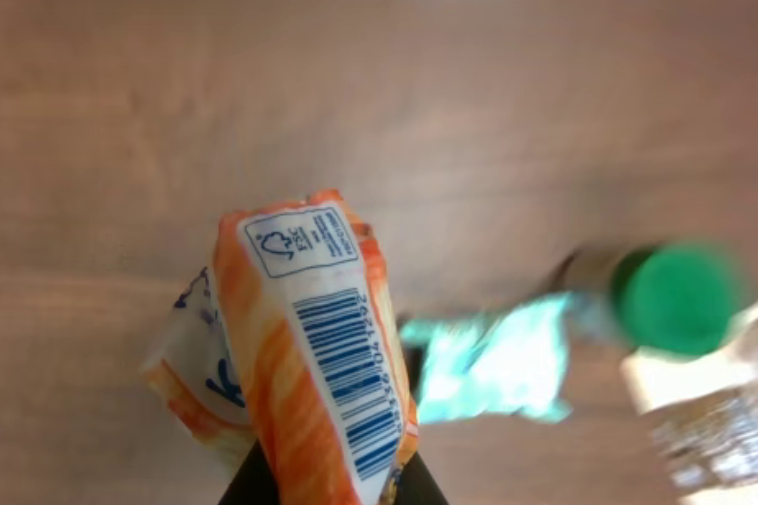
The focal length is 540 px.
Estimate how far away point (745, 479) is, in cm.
37.8
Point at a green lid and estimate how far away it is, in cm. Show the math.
Position in the image: (674, 283)
Edges: (614, 300), (742, 300)
Size in pixels = 742 - 614 = 128 px
Physical size ≈ 7.2 cm
Distance from the camera = focal length · physical size / size in pixels = 540 · 7.2 / 128 = 30.4 cm
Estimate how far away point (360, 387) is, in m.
0.069
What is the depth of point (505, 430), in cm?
37.1
